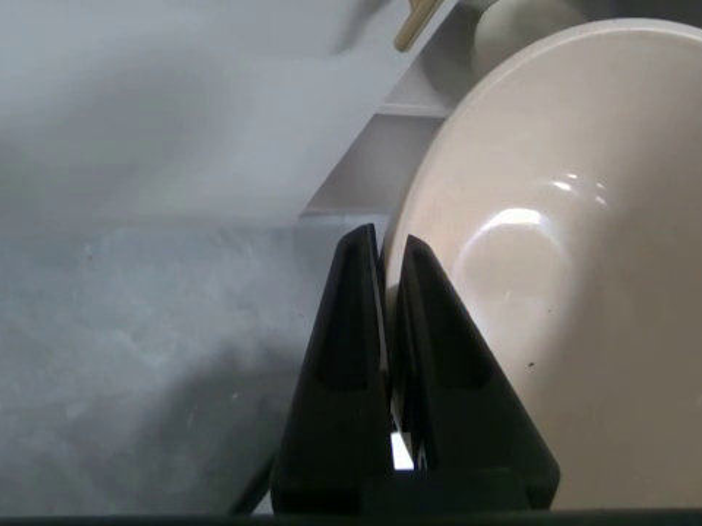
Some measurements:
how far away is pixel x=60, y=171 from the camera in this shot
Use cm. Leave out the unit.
41.6
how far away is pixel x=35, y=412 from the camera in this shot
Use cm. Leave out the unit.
63.3
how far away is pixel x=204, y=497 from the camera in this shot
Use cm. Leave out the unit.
68.7
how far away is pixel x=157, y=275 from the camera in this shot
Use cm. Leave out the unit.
72.1
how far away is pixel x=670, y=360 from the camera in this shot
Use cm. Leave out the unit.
16.0
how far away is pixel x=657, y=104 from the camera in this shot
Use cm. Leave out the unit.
13.9
